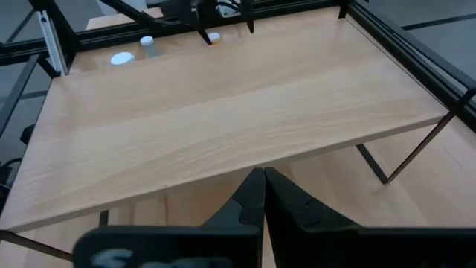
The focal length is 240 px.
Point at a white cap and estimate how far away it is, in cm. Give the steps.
Position in the image: (123, 55)
Edge pixels: (110, 61), (132, 55)
Size in pixels = √((132 − 110)² + (61 − 55)²) = 23 px
True size ≈ 4.0 cm
Distance = focal length × true size ÷ size in pixels = 240 × 4.0 ÷ 23 = 41.7 cm
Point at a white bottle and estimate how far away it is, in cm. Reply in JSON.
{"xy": [147, 45], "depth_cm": 51.0}
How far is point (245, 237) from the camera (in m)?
0.034
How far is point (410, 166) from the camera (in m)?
0.346
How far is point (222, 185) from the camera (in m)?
0.351
